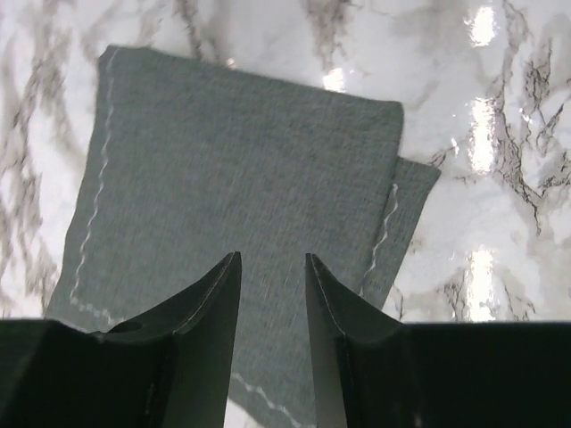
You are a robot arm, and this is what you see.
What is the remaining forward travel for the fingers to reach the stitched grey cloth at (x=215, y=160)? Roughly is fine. I'd say 14 centimetres.
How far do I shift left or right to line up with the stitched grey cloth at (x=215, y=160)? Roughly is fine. Roughly 5 centimetres left for the stitched grey cloth at (x=215, y=160).
